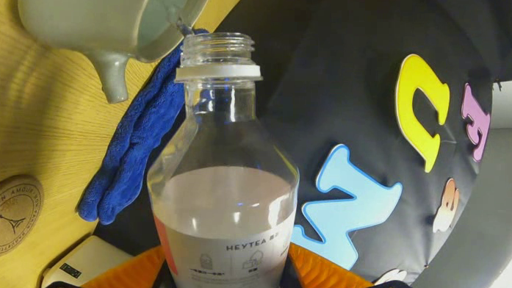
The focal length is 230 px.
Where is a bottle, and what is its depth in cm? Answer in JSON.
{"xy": [222, 178], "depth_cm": 7.8}
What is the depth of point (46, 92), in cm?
12.7
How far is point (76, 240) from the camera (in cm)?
31.5
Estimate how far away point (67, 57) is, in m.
0.128
